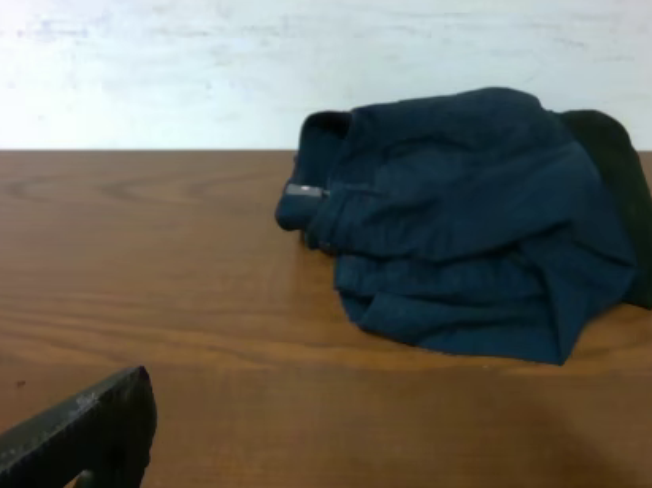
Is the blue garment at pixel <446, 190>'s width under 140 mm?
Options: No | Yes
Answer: No
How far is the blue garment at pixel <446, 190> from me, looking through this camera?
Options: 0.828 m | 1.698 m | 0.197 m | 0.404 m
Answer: 0.404 m
